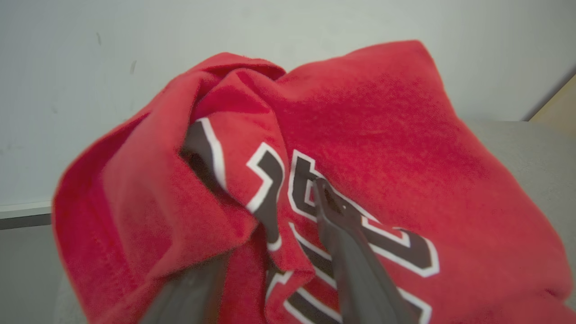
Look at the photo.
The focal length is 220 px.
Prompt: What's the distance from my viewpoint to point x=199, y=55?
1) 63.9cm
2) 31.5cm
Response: 2

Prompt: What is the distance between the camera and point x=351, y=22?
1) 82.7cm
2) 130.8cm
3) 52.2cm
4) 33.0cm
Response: 4

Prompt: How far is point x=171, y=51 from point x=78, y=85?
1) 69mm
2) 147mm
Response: 2

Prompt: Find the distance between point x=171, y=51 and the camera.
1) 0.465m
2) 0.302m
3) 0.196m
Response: 2

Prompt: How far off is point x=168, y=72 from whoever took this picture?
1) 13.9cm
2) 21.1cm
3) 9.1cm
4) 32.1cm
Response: 4

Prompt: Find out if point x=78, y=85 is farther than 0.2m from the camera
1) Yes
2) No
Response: 1

